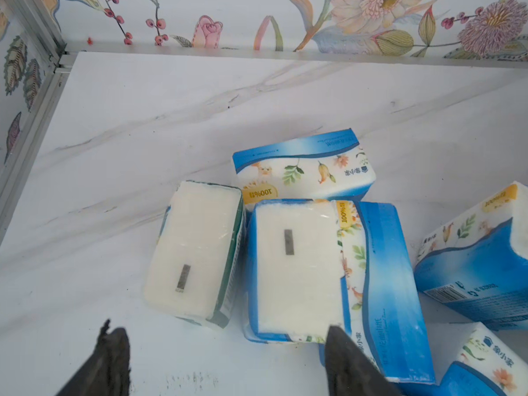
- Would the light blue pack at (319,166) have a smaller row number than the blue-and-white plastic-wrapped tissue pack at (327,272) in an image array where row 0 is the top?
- Yes.
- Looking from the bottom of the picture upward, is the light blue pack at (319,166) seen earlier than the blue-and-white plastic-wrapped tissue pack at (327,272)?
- No.
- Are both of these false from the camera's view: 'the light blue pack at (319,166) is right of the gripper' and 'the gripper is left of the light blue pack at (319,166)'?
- No.
